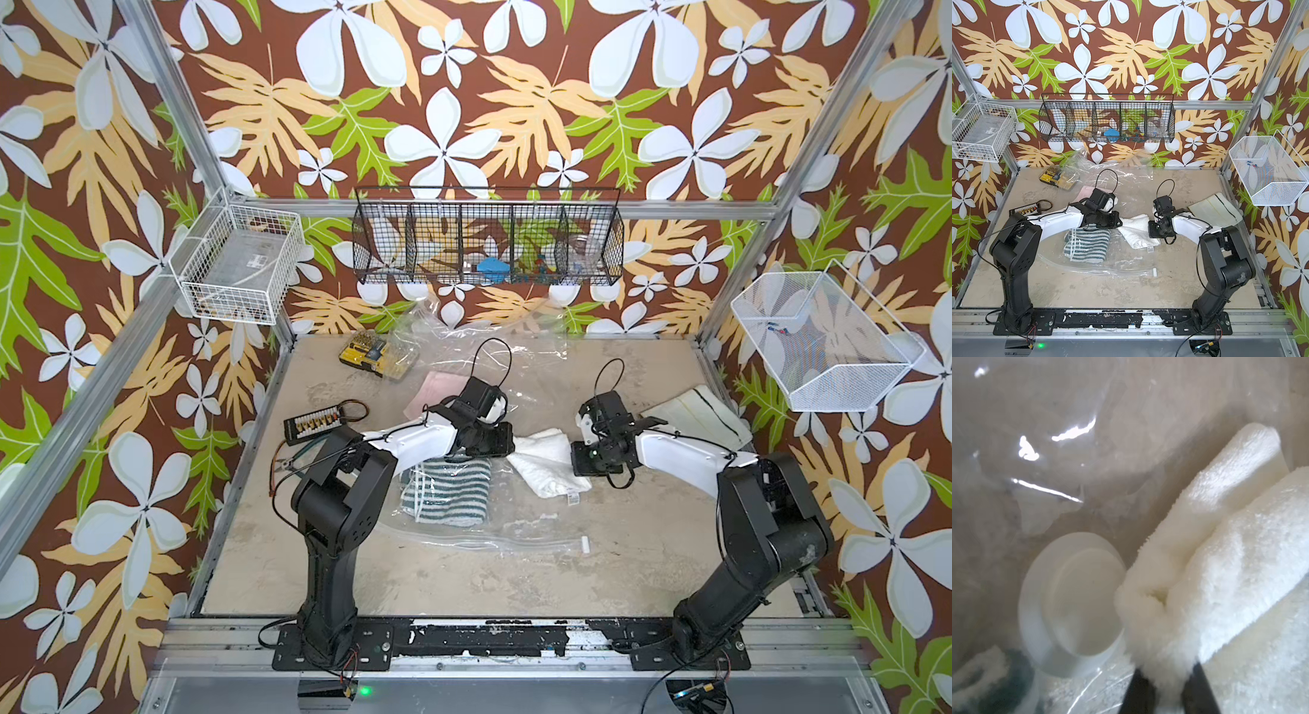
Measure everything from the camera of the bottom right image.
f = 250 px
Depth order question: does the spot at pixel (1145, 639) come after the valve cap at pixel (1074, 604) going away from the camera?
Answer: No.
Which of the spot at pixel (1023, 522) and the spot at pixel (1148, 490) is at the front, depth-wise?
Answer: The spot at pixel (1023, 522).
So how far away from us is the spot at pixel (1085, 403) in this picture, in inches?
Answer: 4.9 inches.
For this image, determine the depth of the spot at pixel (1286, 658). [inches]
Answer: 4.7 inches.
